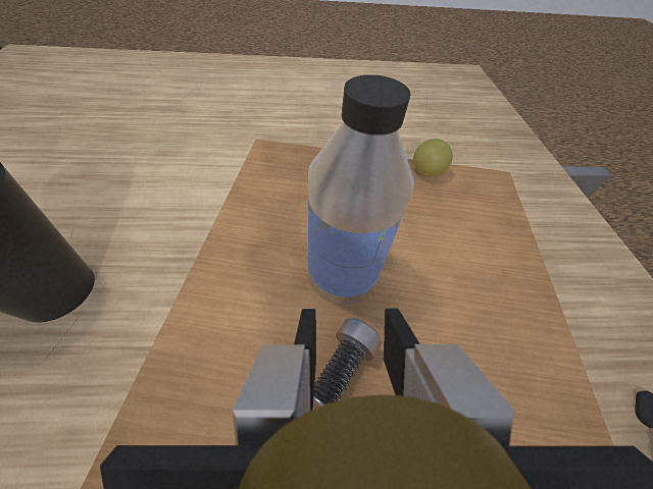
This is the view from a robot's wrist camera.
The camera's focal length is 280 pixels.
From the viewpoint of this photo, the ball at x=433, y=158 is 309 mm away.
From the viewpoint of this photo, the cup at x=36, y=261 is 182 mm away.
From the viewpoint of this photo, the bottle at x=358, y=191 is 143 mm away.
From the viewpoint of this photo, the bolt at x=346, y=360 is 189 mm away.
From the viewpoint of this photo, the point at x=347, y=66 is 517 mm away.
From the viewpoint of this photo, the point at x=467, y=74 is 523 mm away.
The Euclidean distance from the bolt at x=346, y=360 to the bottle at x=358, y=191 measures 113 mm.
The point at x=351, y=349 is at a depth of 193 mm.
